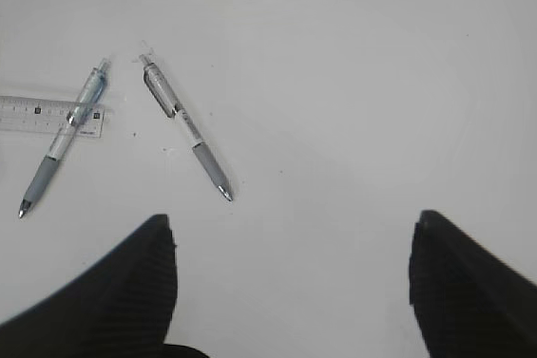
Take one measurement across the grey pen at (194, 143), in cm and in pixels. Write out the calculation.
Actual span ≈ 15.2 cm
Endpoints: (139, 55), (231, 201)
Apparent span = √((231 − 139)² + (201 − 55)²) = 173 px
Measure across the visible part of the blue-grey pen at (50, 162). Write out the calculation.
Actual span ≈ 15.0 cm
Endpoints: (19, 218), (108, 62)
Apparent span = √((108 − 19)² + (218 − 62)²) = 180 px
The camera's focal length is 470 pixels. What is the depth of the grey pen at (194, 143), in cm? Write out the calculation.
Distance = focal length × actual span ÷ apparent span = 470 × 15.2 ÷ 173 = 41.3 cm
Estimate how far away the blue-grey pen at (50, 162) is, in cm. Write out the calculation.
Distance = focal length × actual span ÷ apparent span = 470 × 15.0 ÷ 180 = 39.2 cm
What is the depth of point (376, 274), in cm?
39.2
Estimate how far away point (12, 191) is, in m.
0.401
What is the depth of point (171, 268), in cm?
11.4
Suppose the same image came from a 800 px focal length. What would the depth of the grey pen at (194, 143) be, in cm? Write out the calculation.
Distance = focal length × actual span ÷ apparent span = 800 × 15.2 ÷ 173 = 70.3 cm
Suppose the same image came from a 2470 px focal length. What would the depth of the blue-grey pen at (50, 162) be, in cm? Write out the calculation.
Distance = focal length × actual span ÷ apparent span = 2470 × 15.0 ÷ 180 = 205.8 cm
